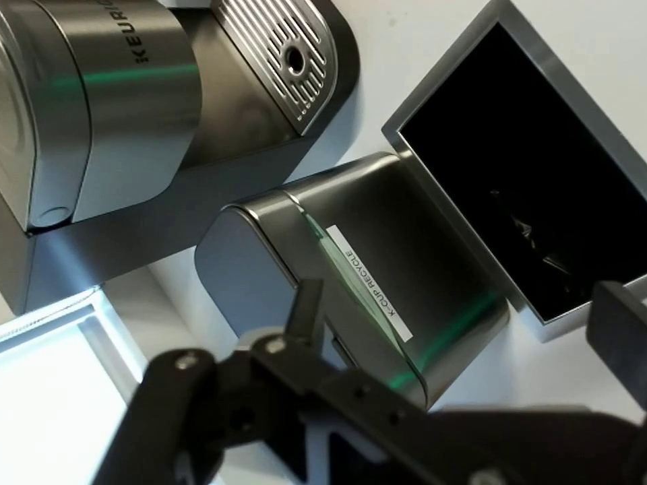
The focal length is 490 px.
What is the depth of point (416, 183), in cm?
54.6
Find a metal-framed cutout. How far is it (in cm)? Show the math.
Location: (561, 207)
Edge pixels: (470, 246), (613, 126)
Size in the image = √((613 - 470)² + (246 - 126)²) = 187 px
Actual size ≈ 18.0 cm
Distance = focal length × actual size / size in the image = 490 × 18.0 / 187 = 47.2 cm
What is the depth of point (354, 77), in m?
0.542
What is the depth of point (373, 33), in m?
0.516
